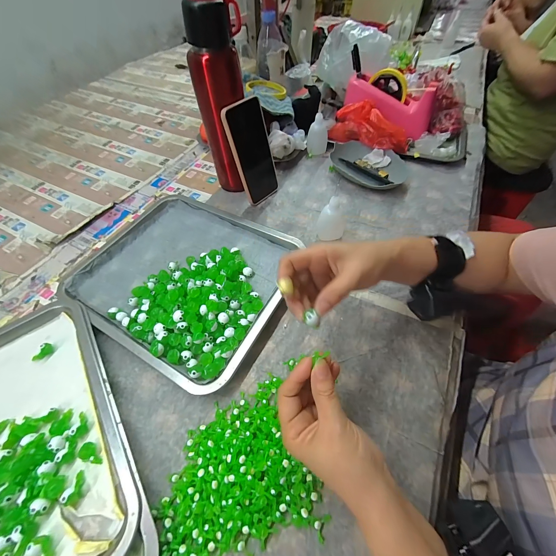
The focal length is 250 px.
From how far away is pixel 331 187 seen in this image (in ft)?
1.68

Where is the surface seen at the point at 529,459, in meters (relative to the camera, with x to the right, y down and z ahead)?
(0.198, 0.143, 0.200)

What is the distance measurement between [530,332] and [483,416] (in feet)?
2.76

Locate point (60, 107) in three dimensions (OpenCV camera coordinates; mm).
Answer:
(-654, -513, 761)

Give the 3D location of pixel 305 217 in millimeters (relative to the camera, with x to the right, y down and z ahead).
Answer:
(50, -110, 463)

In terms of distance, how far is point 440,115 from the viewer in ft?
1.83

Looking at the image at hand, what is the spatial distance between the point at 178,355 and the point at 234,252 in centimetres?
17.4

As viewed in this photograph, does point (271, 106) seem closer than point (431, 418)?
No

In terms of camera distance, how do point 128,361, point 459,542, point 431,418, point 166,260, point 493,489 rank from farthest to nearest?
point 166,260 > point 128,361 > point 431,418 > point 493,489 > point 459,542

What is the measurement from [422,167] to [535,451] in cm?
49.4

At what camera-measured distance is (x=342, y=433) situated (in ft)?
0.64

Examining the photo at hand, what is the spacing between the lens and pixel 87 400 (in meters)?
0.30

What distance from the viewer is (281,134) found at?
0.52 meters

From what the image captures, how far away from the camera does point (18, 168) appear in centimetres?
58.8

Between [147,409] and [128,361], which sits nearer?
[147,409]

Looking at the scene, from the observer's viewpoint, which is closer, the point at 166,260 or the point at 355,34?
the point at 166,260

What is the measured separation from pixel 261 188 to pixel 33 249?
18.64 inches

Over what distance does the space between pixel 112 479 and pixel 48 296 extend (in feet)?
0.96

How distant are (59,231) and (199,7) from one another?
0.43 m

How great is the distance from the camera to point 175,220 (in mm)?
476

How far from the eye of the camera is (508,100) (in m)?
0.77

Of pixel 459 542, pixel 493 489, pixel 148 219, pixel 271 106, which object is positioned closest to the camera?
pixel 459 542

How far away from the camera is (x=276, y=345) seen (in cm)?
33.2
